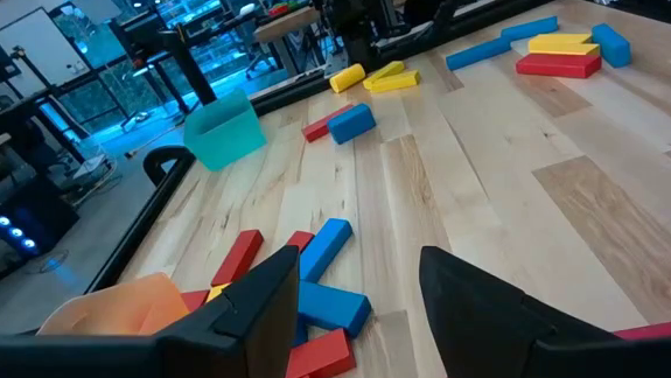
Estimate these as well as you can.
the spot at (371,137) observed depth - 51.8 cm.
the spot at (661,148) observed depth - 30.2 cm.
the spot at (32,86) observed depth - 367.0 cm.
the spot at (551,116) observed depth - 39.5 cm.
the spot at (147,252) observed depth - 51.0 cm.
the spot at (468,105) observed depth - 48.1 cm.
